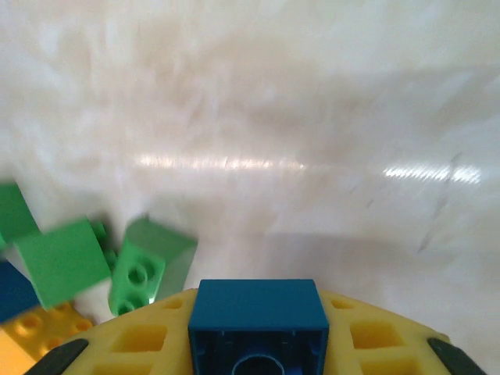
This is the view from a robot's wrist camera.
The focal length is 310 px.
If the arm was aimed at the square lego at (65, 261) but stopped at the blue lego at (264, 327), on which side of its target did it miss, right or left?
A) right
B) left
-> A
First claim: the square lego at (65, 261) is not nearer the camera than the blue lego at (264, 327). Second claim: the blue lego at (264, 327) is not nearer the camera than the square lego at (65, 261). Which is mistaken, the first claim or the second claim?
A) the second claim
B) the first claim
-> A
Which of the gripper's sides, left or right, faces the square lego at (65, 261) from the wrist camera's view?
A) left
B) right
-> A
